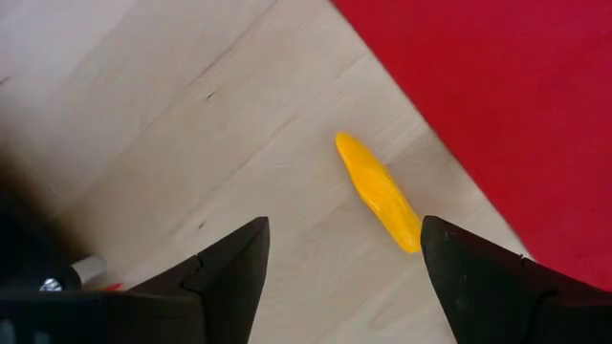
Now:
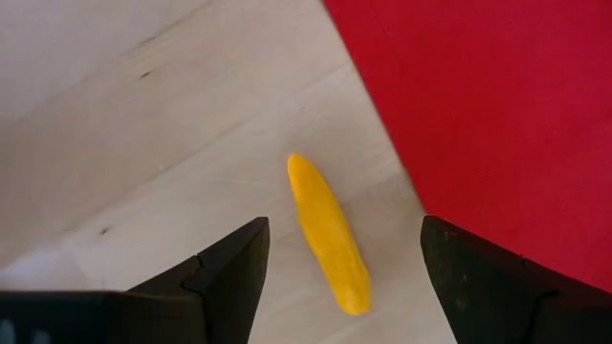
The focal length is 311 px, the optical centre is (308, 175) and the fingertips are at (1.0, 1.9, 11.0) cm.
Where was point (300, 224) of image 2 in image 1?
[355, 187]
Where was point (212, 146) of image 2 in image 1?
[273, 141]
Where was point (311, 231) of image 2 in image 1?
[365, 191]
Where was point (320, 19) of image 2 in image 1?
[337, 22]
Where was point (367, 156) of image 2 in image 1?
[398, 123]
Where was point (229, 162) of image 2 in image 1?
[289, 151]
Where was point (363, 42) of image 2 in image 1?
[376, 33]
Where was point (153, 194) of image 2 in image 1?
[233, 189]
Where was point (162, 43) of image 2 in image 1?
[219, 67]
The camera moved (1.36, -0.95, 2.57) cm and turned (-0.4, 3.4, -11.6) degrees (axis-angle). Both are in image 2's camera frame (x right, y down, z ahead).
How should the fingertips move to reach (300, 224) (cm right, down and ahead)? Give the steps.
Match in image 1: (355, 187)
Lens distortion: small
With the camera's turn undone = (355, 187) rotated by (0.4, -3.4, 11.6) degrees = (333, 192)
Shift in x = 333 − 300 = 33 px
Pixels from centre = 333 − 308 = 25 px
Depth = (focal length × move right − pixels from centre × move ahead) ÷ shift = (311 × 1.36 − 25 × 2.57) ÷ 33 = (422.96 − 64.25) ÷ 33 = 358.71 ÷ 33 = 10.9 cm
Right of the camera = (x − centre x) × depth ÷ focal length = (300 − 308) × 10.9 ÷ 311 = -0.3 cm
Down from the camera = (y − centre y) × depth ÷ focal length = (224 − 175) × 10.9 ÷ 311 = 1.7 cm
From the fingertips = (right, down, depth) − fingertips = (-0.3, 1.7, 10.9) − (1.0, 1.9, 11.0) = (-1.3, -0.2, -0.1) cm
Between the fingers? yes
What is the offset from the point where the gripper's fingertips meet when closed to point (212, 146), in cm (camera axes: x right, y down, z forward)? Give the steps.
Match in image 1: (273, 141)
Lens distortion: small
With the camera's turn undone = (273, 141) rotated by (0.4, -3.4, 11.6) degrees = (262, 130)
Shift in x = 262 − 212 = 50 px
Pixels from centre = 262 − 308 = -46 px
Depth = (focal length × move right − pixels from centre × move ahead) ÷ shift = (311 × 1.36 − (-46) × 2.57) ÷ 50 = (422.96 − (-118.22)) ÷ 50 = 541.18 ÷ 50 = 10.8 cm
Right of the camera = (x − centre x) × depth ÷ focal length = (212 − 308) × 10.8 ÷ 311 = -3.3 cm
Down from the camera = (y − centre y) × depth ÷ focal length = (146 − 175) × 10.8 ÷ 311 = -1.0 cm
From the fingertips = (right, down, depth) − fingertips = (-3.3, -1.0, 10.8) − (1.0, 1.9, 11.0) = (-4.3, -2.9, -0.2) cm
Between the fingers? no
